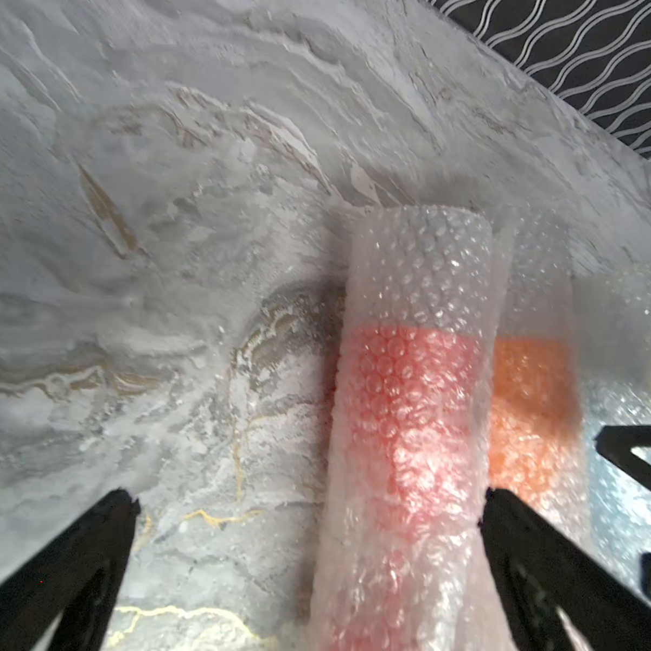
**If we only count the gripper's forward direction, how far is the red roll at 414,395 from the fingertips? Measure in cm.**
8.7 centimetres

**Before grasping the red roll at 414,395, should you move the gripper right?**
Yes

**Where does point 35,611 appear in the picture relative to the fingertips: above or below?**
Below

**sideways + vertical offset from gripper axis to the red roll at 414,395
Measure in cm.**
5.2 centimetres to the right; 3.4 centimetres down

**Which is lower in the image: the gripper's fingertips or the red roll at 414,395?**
The gripper's fingertips

